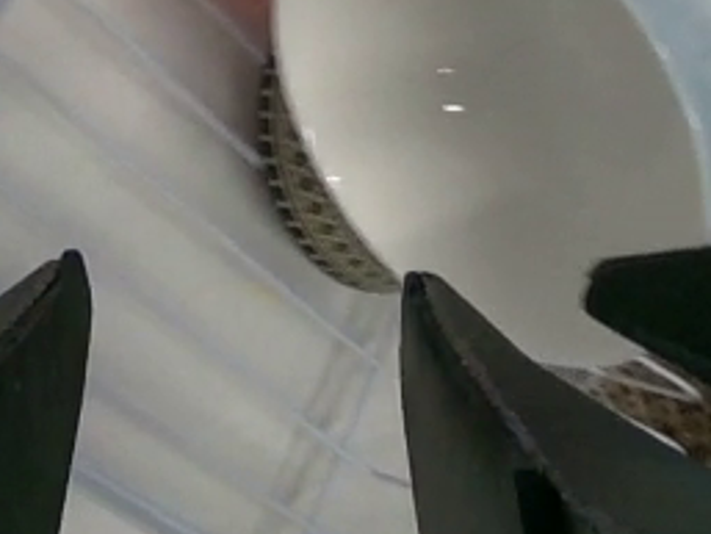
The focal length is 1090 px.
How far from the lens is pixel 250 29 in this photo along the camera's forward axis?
375 mm

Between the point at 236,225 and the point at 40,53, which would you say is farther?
the point at 236,225

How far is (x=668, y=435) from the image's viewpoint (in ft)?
1.387

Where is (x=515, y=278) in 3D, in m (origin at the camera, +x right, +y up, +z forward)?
(0.035, -0.002, 0.244)

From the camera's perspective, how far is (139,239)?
0.344m

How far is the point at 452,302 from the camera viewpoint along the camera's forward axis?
0.127m

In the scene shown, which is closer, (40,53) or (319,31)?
(319,31)

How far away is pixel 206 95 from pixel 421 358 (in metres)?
0.253

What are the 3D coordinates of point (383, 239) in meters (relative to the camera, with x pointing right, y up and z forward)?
(0.007, 0.007, 0.275)

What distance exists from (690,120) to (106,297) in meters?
0.203

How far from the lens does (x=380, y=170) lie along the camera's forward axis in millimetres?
264

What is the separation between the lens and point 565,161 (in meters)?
0.220

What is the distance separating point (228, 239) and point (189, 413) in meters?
0.059

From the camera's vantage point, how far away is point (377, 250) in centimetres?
27.9

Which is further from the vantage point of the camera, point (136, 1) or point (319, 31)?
point (136, 1)

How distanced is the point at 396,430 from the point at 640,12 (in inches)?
10.58

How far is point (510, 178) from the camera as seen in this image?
9.26 inches

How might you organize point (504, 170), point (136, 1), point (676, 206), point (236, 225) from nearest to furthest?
point (676, 206)
point (504, 170)
point (136, 1)
point (236, 225)

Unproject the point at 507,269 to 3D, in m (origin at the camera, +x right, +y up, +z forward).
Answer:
(0.034, 0.000, 0.245)

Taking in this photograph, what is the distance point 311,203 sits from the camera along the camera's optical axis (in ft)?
1.129

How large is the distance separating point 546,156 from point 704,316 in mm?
45

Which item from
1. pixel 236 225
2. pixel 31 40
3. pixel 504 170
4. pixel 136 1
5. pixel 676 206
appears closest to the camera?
pixel 676 206

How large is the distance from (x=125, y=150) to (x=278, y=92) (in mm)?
52
